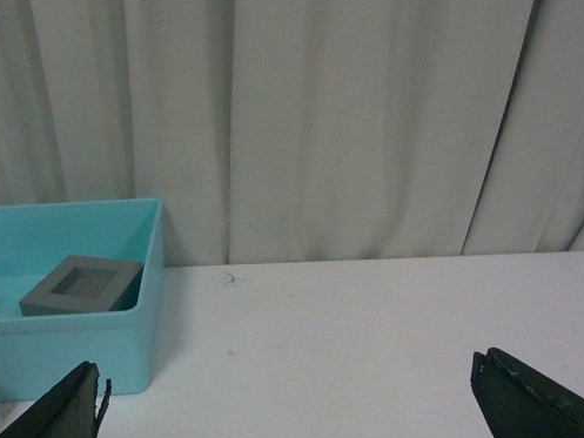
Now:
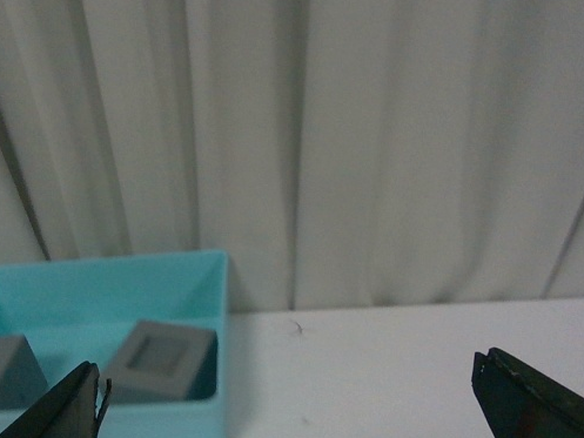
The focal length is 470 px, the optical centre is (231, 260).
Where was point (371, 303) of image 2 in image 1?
[303, 257]
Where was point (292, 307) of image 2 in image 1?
[226, 260]
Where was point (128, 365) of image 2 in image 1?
[54, 291]
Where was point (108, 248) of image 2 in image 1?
[43, 194]
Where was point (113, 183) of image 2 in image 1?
[48, 125]
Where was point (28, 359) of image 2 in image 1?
out of view
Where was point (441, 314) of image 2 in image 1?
[368, 267]
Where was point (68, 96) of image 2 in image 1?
[2, 27]
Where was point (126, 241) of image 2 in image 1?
[61, 187]
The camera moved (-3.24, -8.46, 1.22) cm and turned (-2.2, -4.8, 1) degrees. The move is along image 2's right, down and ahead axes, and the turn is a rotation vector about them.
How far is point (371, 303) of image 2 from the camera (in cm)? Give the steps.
Same point in image 1: (303, 257)
Lens distortion: small
Without the rotation = (303, 257) rotated by (2.2, 4.8, -1) degrees = (344, 237)
Shift in y = 237 - 303 = -66 px
Pixels from centre = 237 - 260 = -23 px
Depth = (focal length * move down - pixels from centre * move ahead) / shift = (470 * (-8.46) - (-23) * 1.22) / (-66) = (-3976.2 - (-28.06)) / (-66) = -3948.14 / (-66) = 59.8 cm
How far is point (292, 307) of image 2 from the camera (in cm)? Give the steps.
Same point in image 1: (226, 260)
Lens distortion: small
Without the rotation = (226, 260) rotated by (2.2, 4.8, -1) degrees = (265, 242)
Shift in y = 242 - 307 = -65 px
Pixels from centre = 242 - 260 = -18 px
Depth = (focal length * move down - pixels from centre * move ahead) / shift = (470 * (-8.46) - (-18) * 1.22) / (-65) = (-3976.2 - (-21.96)) / (-65) = -3954.24 / (-65) = 60.8 cm
